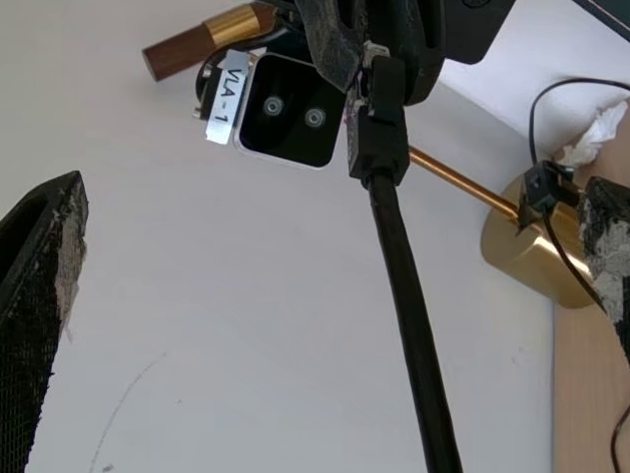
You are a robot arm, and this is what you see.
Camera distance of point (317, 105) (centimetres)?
Approximately 23.0 centimetres.
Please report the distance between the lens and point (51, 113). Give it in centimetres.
55.5 centimetres from the camera.
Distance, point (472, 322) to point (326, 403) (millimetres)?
Around 207 millimetres.
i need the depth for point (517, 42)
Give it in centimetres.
The depth is 80.6 centimetres.
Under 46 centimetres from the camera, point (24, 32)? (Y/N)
N
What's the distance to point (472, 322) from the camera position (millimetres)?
Somewhere near 675 millimetres.
